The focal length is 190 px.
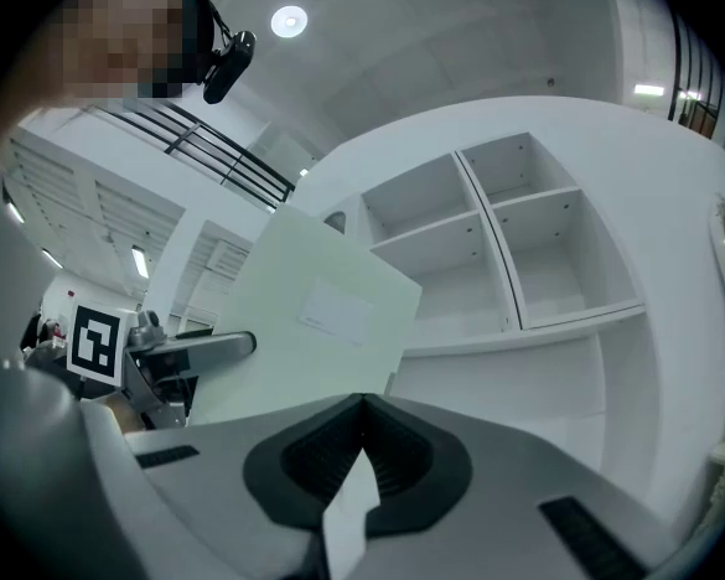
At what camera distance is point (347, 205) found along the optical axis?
76.1cm

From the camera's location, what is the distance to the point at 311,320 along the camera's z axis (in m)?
0.20

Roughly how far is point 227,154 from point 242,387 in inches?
114.19

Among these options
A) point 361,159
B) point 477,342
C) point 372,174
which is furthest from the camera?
point 361,159

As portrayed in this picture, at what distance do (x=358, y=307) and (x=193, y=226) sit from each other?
6.305ft

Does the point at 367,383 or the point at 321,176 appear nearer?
the point at 367,383

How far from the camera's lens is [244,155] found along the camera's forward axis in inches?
77.56

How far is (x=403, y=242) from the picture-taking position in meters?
0.56

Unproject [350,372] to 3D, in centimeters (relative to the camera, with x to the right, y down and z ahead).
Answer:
(-1.5, 9.8, 21.0)

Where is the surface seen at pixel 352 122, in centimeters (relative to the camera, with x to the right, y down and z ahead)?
(-20.2, -357.6, 323.1)

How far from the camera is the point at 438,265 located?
0.65 m

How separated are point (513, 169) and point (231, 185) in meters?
2.71

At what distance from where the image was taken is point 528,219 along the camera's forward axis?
15.89 inches

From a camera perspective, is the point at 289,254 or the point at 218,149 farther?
the point at 218,149

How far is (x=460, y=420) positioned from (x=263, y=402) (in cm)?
18.3

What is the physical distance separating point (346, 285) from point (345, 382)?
11.6 centimetres

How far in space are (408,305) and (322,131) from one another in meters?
4.42

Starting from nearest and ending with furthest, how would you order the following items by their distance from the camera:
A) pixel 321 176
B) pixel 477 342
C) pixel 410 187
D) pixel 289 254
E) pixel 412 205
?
pixel 289 254 < pixel 477 342 < pixel 410 187 < pixel 412 205 < pixel 321 176

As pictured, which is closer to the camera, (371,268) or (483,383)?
(371,268)

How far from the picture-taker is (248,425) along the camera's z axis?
0.194 ft

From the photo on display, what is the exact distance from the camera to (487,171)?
0.57 m

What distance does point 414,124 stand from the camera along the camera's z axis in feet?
4.15

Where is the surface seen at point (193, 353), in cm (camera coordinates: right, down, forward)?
(-14.6, 5.4, 12.4)
